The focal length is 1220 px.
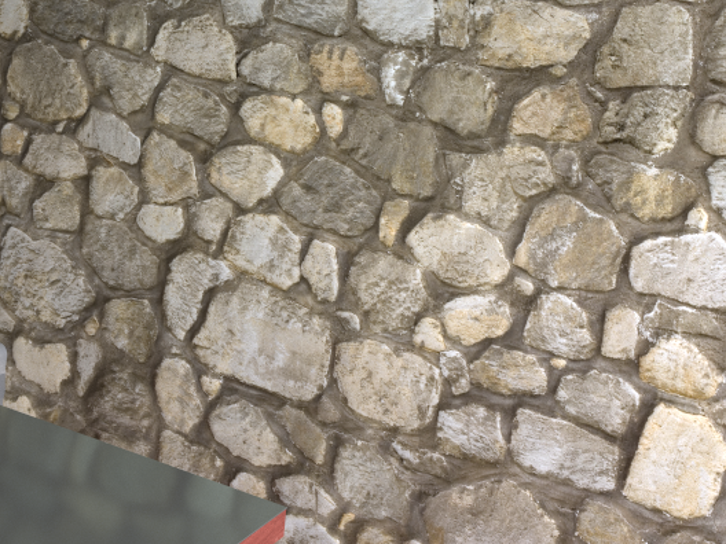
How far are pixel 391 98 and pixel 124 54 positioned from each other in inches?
25.2

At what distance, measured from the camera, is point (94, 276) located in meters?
2.81

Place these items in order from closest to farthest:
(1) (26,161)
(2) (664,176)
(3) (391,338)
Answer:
(2) (664,176)
(3) (391,338)
(1) (26,161)

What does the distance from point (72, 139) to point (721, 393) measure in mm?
1494

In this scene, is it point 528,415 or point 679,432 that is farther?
point 528,415

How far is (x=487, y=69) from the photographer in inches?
87.1

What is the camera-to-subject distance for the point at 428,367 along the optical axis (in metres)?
2.42

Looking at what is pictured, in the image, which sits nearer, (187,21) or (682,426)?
(682,426)

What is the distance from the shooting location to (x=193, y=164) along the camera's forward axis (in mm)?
2591

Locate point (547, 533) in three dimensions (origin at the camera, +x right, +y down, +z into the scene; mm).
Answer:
(356, 499, 2373)

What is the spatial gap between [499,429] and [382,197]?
0.50 meters

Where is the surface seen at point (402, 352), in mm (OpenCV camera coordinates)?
(79, 157, 2437)

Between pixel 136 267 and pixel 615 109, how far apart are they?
3.81ft

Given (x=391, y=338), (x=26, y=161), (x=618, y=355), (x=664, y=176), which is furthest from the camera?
(x=26, y=161)

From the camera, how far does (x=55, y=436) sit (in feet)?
5.79

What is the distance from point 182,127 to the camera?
2592 millimetres

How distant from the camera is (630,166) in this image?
211 cm

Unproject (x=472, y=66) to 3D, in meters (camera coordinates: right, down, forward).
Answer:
(0.20, -0.38, 2.22)

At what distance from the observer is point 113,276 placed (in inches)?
109

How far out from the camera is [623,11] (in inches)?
80.8

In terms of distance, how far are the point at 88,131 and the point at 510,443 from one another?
1.14m

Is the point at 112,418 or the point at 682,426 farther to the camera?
the point at 112,418

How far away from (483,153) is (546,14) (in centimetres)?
29
